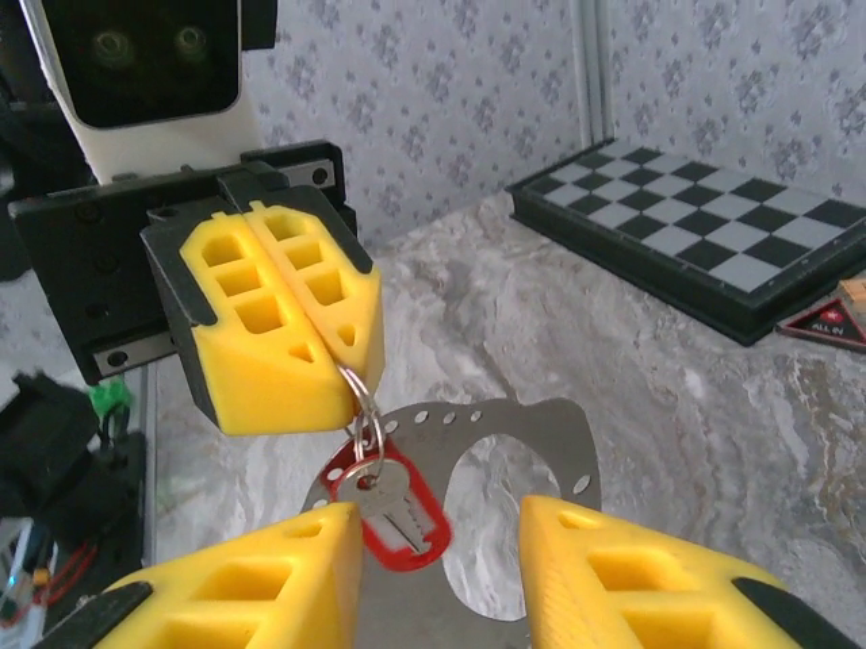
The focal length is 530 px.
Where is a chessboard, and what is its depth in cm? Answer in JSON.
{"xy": [738, 249], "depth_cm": 47.7}
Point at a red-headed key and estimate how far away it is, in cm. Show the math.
Location: (407, 530)
Edge pixels: (346, 445), (430, 561)
Size in the image = √((430 - 346)² + (561 - 445)²) = 143 px
Real size ≈ 3.8 cm
Depth = focal length · real size / size in the image = 530 · 3.8 / 143 = 14.1 cm
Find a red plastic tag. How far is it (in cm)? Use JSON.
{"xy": [383, 541], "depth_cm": 13.2}
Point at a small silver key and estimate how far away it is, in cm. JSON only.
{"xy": [380, 496], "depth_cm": 12.8}
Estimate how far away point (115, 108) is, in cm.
13.3
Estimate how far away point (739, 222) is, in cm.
50.8
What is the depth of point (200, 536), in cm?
43.3
